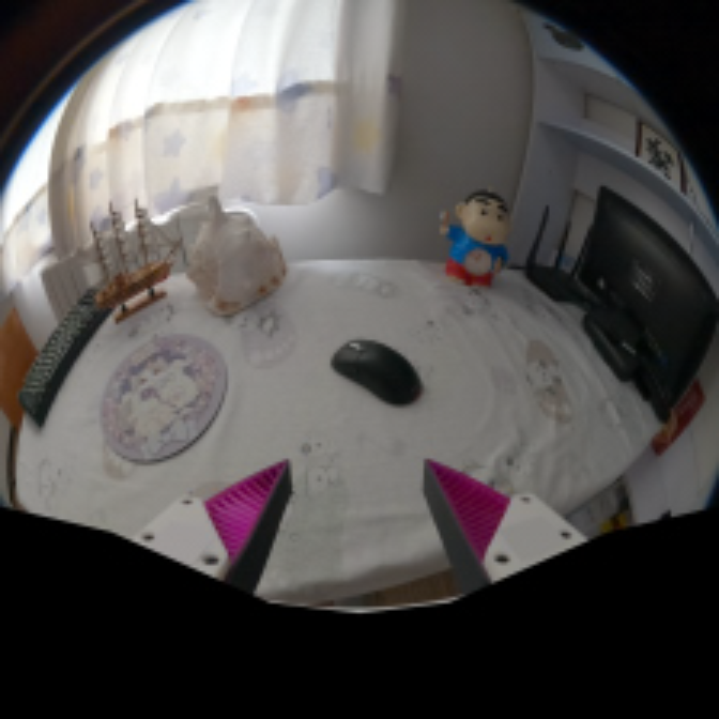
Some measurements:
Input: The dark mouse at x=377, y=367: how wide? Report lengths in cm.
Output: 5.4 cm
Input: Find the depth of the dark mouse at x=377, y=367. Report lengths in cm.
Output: 35.5 cm
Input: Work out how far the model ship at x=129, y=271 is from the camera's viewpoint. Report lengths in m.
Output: 0.376 m
